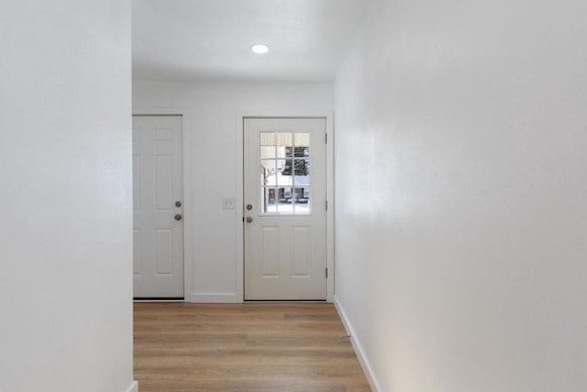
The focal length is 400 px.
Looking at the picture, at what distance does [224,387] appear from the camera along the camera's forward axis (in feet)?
7.66

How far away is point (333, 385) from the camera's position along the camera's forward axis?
7.76 feet

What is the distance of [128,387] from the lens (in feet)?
6.97

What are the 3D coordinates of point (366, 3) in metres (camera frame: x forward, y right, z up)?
(2.44, 0.45, 1.17)

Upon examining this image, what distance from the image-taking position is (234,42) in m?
3.07

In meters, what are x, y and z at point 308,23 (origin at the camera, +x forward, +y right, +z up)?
(2.73, 0.10, 1.17)

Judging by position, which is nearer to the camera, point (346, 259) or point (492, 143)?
point (492, 143)

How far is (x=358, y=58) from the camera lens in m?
2.75

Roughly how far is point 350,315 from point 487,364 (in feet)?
7.29

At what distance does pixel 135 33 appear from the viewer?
115 inches

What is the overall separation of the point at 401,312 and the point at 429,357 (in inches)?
14.3

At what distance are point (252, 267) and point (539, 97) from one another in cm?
370

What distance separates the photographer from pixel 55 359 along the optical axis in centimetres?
146

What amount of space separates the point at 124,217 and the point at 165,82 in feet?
8.24

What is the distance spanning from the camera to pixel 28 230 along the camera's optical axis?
1304 millimetres

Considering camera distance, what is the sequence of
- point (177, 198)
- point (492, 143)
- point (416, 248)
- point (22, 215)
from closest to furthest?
1. point (492, 143)
2. point (22, 215)
3. point (416, 248)
4. point (177, 198)

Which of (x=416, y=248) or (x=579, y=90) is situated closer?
(x=579, y=90)

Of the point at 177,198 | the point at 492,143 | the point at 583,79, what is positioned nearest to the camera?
the point at 583,79

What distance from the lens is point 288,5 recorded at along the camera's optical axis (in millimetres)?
2461

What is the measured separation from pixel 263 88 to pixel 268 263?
1858 mm

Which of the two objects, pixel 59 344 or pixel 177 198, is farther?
pixel 177 198

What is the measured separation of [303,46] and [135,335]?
2.68 meters

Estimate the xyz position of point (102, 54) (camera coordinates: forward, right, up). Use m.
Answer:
(1.84, -0.88, 0.65)
